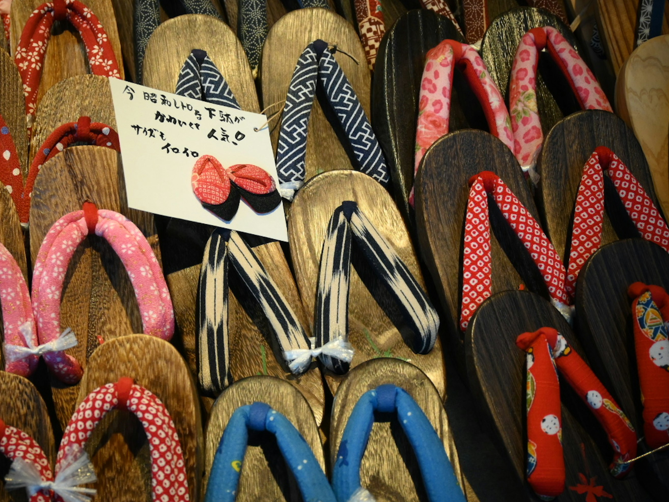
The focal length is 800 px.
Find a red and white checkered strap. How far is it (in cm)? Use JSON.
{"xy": [160, 469], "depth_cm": 58.9}
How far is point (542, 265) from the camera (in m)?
0.714
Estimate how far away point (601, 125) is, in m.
0.780
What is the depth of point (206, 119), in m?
0.728
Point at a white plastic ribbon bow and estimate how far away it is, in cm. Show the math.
Pixel: (63, 482)
Endpoints: (5, 476), (95, 480)
Size in pixels = √((95 − 5)² + (480 − 476)²) = 90 px
Real size ≈ 6.6 cm
Depth = focal length × real size / size in pixels = 800 × 6.6 / 90 = 58.7 cm
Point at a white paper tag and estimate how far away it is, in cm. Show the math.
Pixel: (179, 148)
Endpoints: (114, 107), (286, 222)
Size in pixels = √((286 − 114)² + (222 − 107)²) = 207 px
Real size ≈ 18.2 cm
Depth = focal length × real size / size in pixels = 800 × 18.2 / 207 = 70.3 cm
